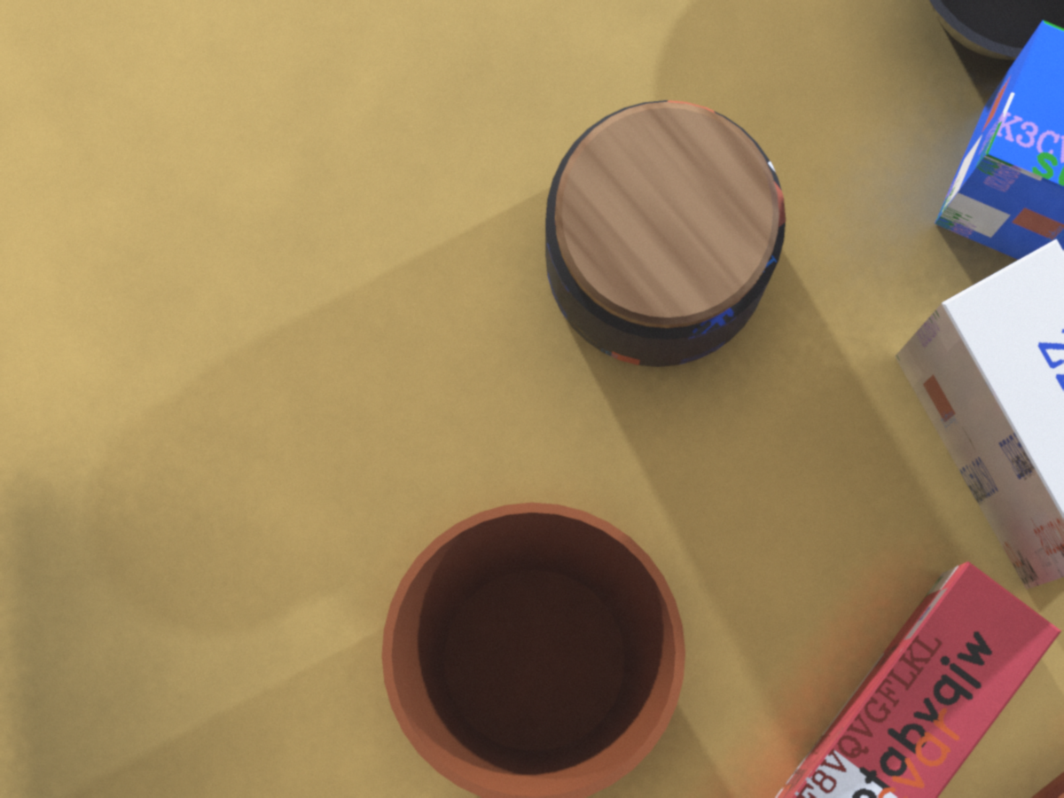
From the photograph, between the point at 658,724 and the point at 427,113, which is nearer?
the point at 658,724

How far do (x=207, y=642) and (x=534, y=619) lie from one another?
106 millimetres

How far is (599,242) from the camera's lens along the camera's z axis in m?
1.458

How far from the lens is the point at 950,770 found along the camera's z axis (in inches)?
58.22

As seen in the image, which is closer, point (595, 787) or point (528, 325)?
point (595, 787)

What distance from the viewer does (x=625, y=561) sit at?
58.90 inches

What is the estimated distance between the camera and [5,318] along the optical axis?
62.55 inches

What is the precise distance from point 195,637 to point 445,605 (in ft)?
0.289

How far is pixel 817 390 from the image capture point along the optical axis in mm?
1586

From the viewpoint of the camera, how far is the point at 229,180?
1592 millimetres

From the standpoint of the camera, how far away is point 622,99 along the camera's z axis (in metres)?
1.593

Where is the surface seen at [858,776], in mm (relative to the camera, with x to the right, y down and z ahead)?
(99, 114, 1479)

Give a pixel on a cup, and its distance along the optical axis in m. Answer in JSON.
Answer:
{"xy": [533, 653], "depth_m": 1.576}

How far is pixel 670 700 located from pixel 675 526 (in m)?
0.120

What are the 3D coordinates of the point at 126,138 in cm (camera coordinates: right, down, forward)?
(-13.2, -8.5, 159.3)

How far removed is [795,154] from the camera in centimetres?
159.2

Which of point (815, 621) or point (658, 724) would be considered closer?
point (658, 724)

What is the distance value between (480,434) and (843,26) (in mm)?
178
